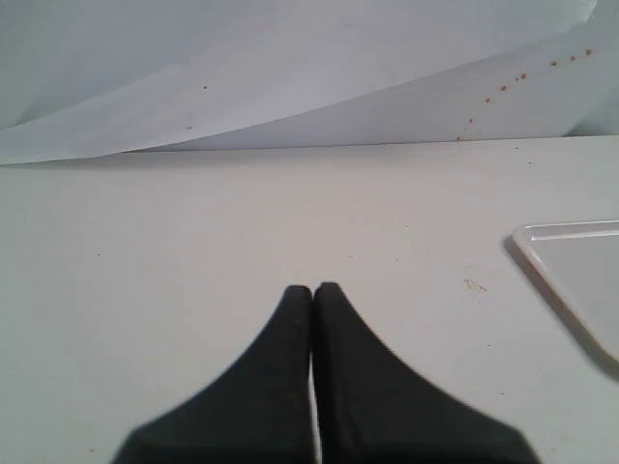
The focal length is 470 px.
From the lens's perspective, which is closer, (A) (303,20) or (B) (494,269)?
(B) (494,269)

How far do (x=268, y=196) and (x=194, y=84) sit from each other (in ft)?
0.586

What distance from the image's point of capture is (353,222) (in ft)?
1.681

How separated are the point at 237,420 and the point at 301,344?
0.088 ft

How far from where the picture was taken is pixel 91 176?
0.629 meters

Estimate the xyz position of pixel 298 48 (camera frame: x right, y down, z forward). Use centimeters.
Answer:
(-1.1, -19.8, 58.4)

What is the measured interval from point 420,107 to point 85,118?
45.1 centimetres

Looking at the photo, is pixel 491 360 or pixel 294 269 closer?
pixel 491 360

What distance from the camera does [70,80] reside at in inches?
24.00

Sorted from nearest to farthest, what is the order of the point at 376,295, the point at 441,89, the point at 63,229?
the point at 376,295, the point at 63,229, the point at 441,89

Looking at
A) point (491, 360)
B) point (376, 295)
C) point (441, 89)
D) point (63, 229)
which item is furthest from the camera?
point (441, 89)

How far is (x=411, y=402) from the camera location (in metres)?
0.069

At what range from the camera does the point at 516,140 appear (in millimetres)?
695

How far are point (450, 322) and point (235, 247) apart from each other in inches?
8.49

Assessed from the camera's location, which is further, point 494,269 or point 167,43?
point 167,43

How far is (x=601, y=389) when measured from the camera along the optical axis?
1.052 feet

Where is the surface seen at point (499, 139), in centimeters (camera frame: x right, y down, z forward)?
(28.0, -10.3, 69.8)

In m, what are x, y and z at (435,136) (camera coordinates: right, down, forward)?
(0.185, -0.107, 0.691)

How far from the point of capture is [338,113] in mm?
659

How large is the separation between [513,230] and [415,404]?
465 millimetres

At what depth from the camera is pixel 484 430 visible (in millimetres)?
62

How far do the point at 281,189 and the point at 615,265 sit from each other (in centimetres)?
35.1

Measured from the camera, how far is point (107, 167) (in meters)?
0.652
